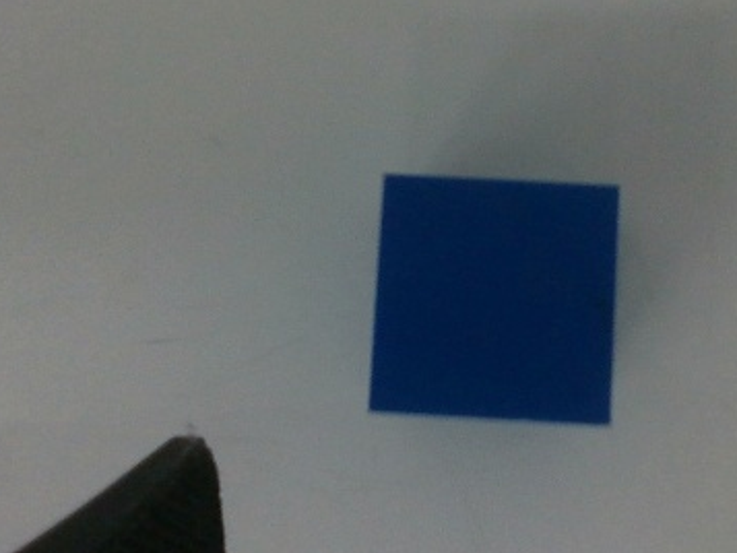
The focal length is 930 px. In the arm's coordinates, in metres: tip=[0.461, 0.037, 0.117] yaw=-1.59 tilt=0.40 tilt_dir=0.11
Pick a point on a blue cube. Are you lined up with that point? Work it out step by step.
Blue cube: pixel (494, 298)
Spot straight below the gripper: (504, 435)
Offset right in the image ~ -0.003 m
Offset up in the image ~ 0.027 m
Image right, in the arm's axes = (cos(yaw), sin(yaw)) = (cos(-1.59), sin(-1.59)) = (-0.019, -1.000)
Image up, in the arm's axes = (-sin(yaw), cos(yaw)) = (1.000, -0.019)
Move = offset right * image right + offset up * image up = -0.003 * (-0.019, -1.000) + 0.027 * (1.000, -0.019) = (0.027, 0.002) m
Target = tip + move = (0.461, 0.037) + (0.027, 0.002) = (0.488, 0.039) m
Distance to move = sqrt(0.027**2 + 0.002**2) = 0.027 m
Lined up (within 0.02 m)? 0.027 >= 0.02, so no
